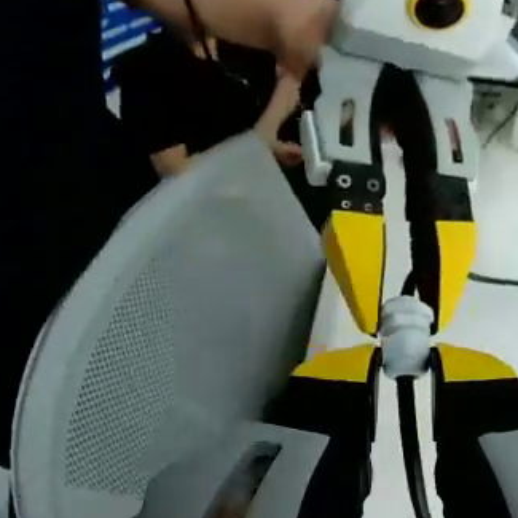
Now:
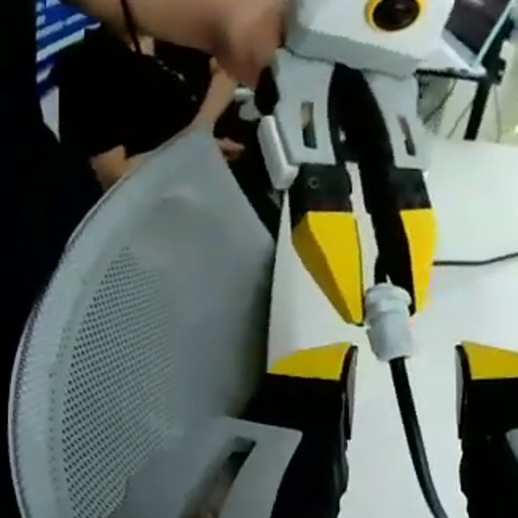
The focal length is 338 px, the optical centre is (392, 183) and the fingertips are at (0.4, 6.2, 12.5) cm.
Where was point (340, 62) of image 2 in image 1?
[388, 62]
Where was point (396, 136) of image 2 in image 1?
[442, 142]
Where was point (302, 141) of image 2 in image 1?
[338, 137]
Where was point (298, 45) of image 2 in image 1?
[342, 42]
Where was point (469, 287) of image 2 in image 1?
out of view
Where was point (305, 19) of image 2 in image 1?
[347, 15]
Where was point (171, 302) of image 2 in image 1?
[209, 302]
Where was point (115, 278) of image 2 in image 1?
[151, 275]
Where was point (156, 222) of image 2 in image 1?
[202, 221]
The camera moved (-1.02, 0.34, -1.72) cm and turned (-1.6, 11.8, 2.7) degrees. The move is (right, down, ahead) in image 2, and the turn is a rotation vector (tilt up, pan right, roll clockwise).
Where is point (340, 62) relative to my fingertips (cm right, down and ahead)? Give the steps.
Same point in image 1: (388, 62)
Lens distortion: too large to triangulate
Estimated depth ≈ 17.2 cm
Right of the camera ≈ -2.8 cm
Down from the camera ≈ -6.5 cm
From the fingertips = (right, down, depth) − fingertips = (-2.8, -6.5, 17.2) − (0.4, 6.2, 12.5) = (-3.2, -12.7, 4.7) cm
Is that point where the fingertips would close? no
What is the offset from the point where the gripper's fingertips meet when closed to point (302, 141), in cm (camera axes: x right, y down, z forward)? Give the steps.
Same point in image 1: (338, 137)
Lens distortion: small
With the camera's turn undone = (338, 137) rotated by (1.6, -11.8, -2.7) degrees = (260, 129)
Parallax in x = 260 − 302 = -42 px
Pixels from centre = 260 − 392 = -132 px
Depth = (focal length × move right − pixels from centre × move ahead) ÷ parallax = (338 × (-1.02) − (-132) × (-1.72)) ÷ (-42) = (-344.76 − 227.04) ÷ (-42) = -571.8 ÷ (-42) = 13.6 cm
Right of the camera = (x − centre x) × depth ÷ focal length = (302 − 392) × 13.6 ÷ 338 = -3.6 cm
Down from the camera = (y − centre y) × depth ÷ focal length = (141 − 183) × 13.6 ÷ 338 = -1.7 cm
From the fingertips = (right, down, depth) − fingertips = (-3.6, -1.7, 13.6) − (0.4, 6.2, 12.5) = (-4.0, -7.9, 1.1) cm
Is that point where the fingertips would close? no
